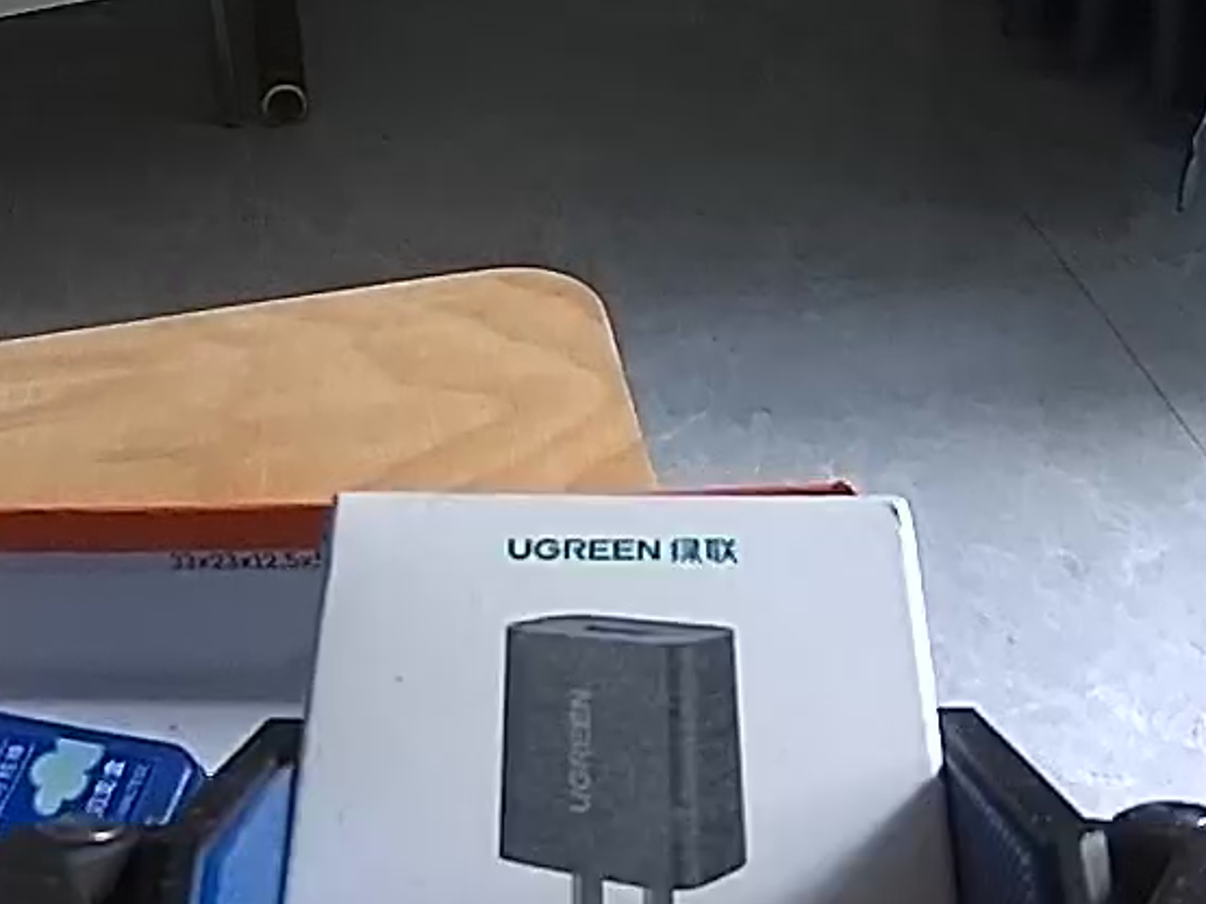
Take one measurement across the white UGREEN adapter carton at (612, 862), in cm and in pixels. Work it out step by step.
Actual size ~ 5.0 cm
Opposite edges: (290, 862), (950, 862)
Size in the image = 950 - 290 = 660 px
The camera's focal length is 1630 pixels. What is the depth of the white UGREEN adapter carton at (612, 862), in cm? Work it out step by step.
Distance from the camera = focal length * actual size / size in the image = 1630 * 5.0 / 660 = 12.3 cm
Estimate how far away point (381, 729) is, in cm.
12.6
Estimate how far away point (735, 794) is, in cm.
12.1
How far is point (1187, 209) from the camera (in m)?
1.173
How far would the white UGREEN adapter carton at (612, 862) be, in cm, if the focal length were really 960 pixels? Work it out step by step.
Distance from the camera = focal length * actual size / size in the image = 960 * 5.0 / 660 = 7.3 cm
